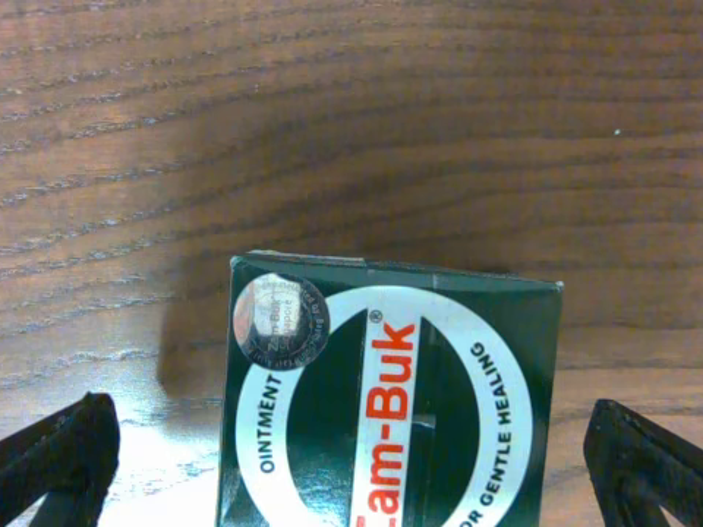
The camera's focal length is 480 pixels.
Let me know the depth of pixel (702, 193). 0.113 meters.
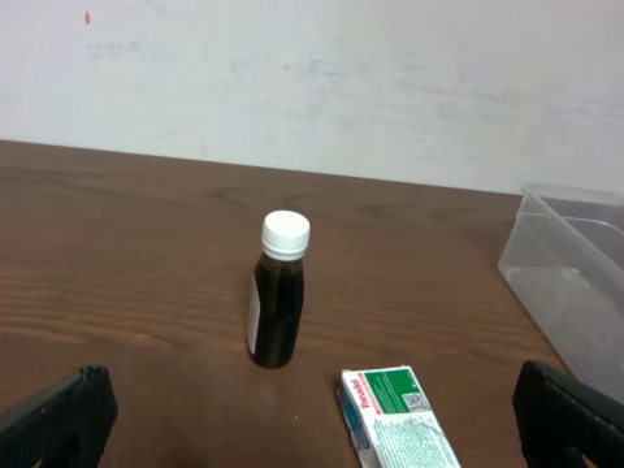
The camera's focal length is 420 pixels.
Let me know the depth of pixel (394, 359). 0.337 meters.
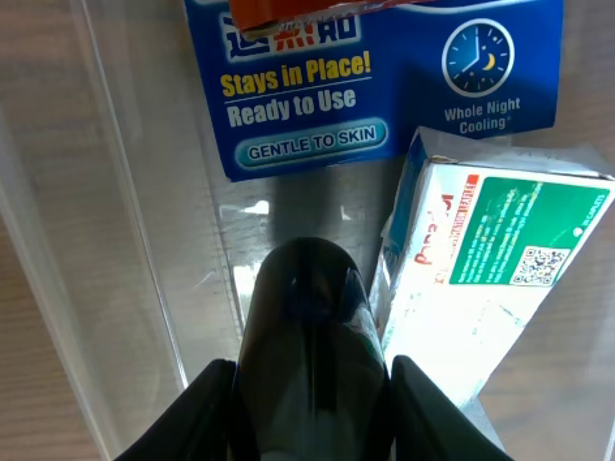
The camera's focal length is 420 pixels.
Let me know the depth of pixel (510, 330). 0.138 meters.
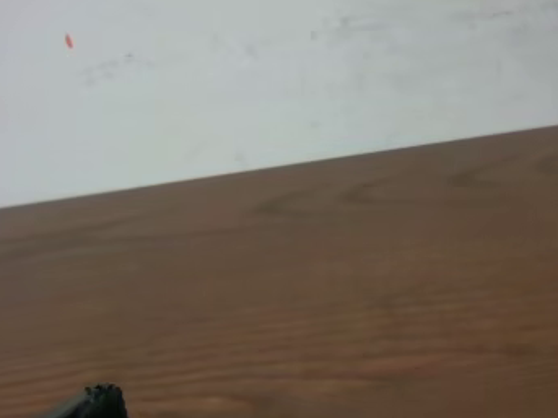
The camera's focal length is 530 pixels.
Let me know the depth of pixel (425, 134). 0.610 meters.
